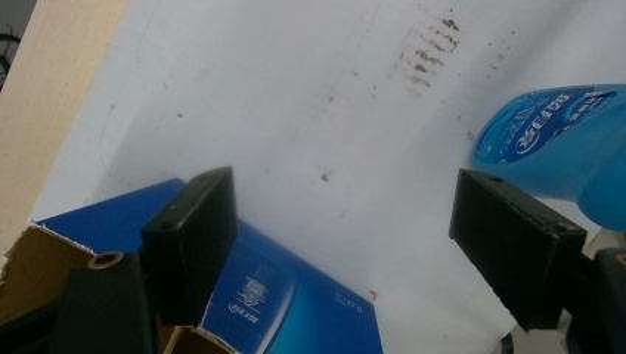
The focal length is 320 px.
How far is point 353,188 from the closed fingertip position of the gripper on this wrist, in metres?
0.21

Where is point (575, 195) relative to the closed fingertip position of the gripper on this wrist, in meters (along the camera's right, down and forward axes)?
(0.136, 0.003, 0.063)

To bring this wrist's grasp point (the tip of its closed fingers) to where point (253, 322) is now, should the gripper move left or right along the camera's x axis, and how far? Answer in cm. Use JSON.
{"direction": "left", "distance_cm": 4.8}

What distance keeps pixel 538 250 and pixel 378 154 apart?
0.800 feet

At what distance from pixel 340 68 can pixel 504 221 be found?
0.24 meters

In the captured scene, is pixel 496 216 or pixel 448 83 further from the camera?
pixel 448 83

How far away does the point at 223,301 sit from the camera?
0.668ft

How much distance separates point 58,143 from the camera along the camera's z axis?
348 millimetres

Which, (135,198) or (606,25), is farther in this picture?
(606,25)

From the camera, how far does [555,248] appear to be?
0.07 meters

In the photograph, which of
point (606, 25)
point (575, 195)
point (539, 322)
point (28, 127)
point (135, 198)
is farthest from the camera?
point (28, 127)

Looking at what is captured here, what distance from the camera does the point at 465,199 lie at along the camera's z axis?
0.334 ft

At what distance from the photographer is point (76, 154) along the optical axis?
32.9cm

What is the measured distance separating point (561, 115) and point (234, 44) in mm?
269

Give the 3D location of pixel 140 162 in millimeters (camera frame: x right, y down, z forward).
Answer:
(-176, -15, 326)

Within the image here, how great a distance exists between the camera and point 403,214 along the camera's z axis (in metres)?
0.32

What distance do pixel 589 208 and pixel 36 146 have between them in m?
0.49

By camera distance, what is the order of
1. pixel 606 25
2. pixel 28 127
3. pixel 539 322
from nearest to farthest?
pixel 539 322 → pixel 606 25 → pixel 28 127

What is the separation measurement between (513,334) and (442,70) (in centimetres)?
28.7

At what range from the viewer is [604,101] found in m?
0.19

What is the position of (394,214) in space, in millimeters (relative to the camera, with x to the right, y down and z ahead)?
(82, 37, 321)

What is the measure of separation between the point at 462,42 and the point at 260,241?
0.26 m

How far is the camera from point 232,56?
30.2cm

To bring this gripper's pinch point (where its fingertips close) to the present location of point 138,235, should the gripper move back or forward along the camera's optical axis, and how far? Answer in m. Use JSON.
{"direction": "forward", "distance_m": 0.098}

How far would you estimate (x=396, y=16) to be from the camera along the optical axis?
288mm

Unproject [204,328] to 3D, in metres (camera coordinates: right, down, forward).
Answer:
(-0.060, 0.083, 0.176)

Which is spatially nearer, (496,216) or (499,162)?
(496,216)
